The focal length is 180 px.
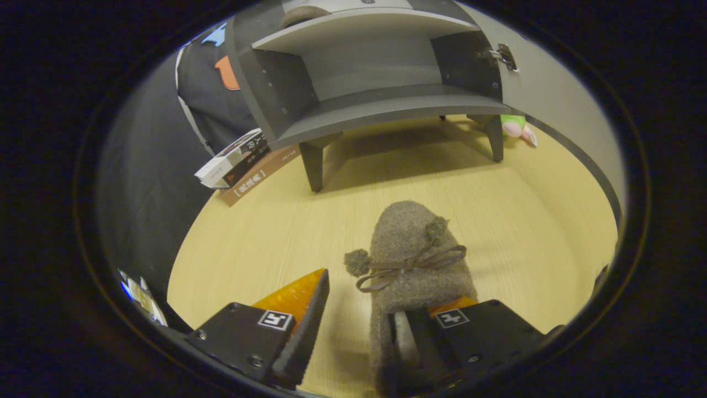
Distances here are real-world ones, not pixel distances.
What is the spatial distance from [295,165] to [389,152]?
0.851 ft

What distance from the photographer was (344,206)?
10.92 inches

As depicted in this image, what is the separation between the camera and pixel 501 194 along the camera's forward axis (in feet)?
0.665

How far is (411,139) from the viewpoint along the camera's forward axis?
418 mm

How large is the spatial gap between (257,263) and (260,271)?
2.0cm

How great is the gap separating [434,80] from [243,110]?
2.362 ft

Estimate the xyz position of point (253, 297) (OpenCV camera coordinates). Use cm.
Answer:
(-14.2, 14.8, 17.1)

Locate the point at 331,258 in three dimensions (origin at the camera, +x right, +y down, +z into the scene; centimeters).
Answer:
(-3.4, 8.0, 20.5)

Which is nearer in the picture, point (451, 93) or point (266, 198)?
point (451, 93)

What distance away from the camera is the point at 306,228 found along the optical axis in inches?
10.17

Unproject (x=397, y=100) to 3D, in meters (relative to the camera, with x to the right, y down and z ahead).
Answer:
(0.066, -0.197, 0.253)

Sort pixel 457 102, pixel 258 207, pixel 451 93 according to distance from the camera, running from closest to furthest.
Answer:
pixel 457 102, pixel 451 93, pixel 258 207

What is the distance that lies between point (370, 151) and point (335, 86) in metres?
0.251

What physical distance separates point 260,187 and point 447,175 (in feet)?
1.445

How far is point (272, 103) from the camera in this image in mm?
217

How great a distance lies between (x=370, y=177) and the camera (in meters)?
0.323

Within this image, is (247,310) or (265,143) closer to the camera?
(247,310)

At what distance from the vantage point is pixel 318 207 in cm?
29.4

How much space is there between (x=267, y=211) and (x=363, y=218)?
20.8 centimetres

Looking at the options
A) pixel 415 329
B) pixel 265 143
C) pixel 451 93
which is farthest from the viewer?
pixel 265 143

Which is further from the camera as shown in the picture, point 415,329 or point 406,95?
point 406,95

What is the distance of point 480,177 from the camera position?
244 mm

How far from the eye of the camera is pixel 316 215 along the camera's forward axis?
10.90 inches
